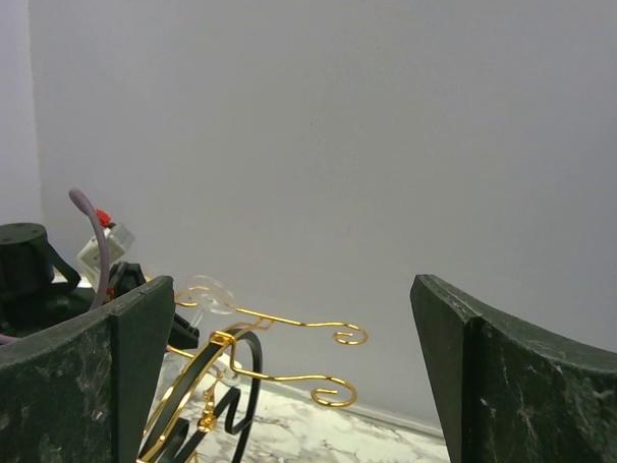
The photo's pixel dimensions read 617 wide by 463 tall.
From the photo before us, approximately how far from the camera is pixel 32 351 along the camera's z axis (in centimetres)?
8.1

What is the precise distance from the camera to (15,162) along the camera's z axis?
0.776 m

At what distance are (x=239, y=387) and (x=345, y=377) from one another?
0.658 ft

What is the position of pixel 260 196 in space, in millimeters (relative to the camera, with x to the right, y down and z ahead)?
(-87, -62, 724)

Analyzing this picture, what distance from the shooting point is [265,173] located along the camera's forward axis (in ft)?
2.335

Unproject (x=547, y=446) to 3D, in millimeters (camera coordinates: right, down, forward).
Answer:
(42, 38, 70)

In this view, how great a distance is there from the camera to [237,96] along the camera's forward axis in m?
0.694

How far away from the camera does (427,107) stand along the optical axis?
2.023 feet

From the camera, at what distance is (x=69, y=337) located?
88 mm

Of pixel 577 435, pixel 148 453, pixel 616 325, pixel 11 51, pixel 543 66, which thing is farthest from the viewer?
pixel 11 51

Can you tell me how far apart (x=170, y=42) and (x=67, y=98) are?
0.832ft

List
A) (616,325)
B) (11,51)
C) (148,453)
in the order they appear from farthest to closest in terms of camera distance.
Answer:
(11,51) → (616,325) → (148,453)

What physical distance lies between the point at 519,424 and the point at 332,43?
2.132 feet

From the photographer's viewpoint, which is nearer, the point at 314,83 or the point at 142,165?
the point at 314,83

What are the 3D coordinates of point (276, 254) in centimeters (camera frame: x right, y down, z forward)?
(-5.9, 4.3, 74.1)

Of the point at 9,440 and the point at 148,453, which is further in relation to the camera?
the point at 148,453

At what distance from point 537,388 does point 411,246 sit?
0.615m

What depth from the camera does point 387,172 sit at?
2.149ft

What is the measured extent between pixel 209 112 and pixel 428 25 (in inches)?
15.23

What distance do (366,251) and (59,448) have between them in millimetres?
632

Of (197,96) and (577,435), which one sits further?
(197,96)

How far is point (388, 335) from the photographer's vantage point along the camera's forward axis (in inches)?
28.15

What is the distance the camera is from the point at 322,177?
68.6 centimetres
